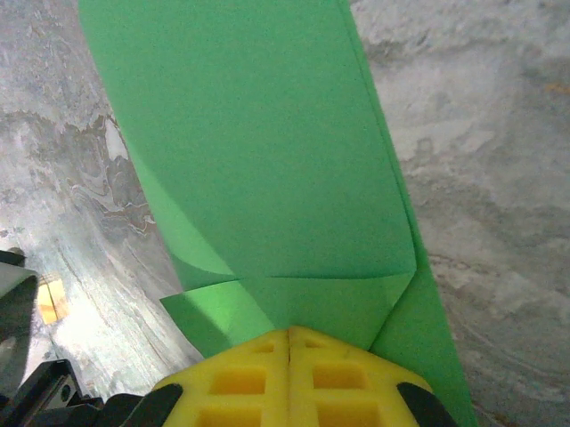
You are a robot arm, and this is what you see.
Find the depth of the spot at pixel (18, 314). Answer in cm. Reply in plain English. It's 8.6 centimetres away.
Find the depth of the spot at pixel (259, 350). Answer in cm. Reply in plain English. Somewhere near 7.9 centimetres.
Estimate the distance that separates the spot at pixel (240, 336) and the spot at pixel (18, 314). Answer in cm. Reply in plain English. Estimated: 6.0 centimetres.
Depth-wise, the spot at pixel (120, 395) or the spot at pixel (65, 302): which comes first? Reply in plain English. The nearer one is the spot at pixel (120, 395).
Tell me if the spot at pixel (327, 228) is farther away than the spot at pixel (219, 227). no
